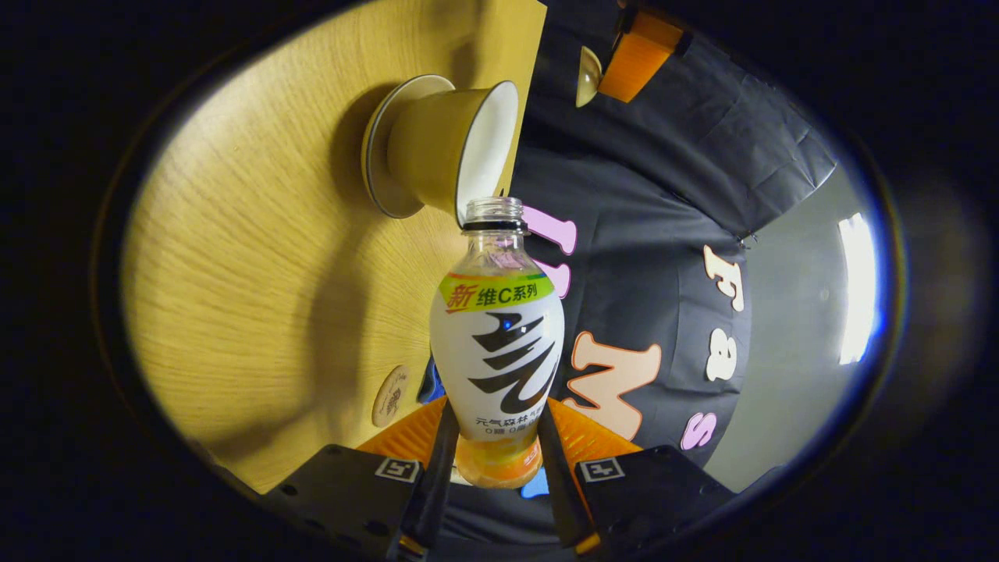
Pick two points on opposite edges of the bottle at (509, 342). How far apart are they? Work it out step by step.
Physical span: about 5.2 cm
Opposite edges: (431, 342), (563, 342)
Span in pixels = 563 - 431 = 132 px
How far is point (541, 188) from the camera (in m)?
0.754
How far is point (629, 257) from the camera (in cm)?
75.1
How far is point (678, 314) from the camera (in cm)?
71.8
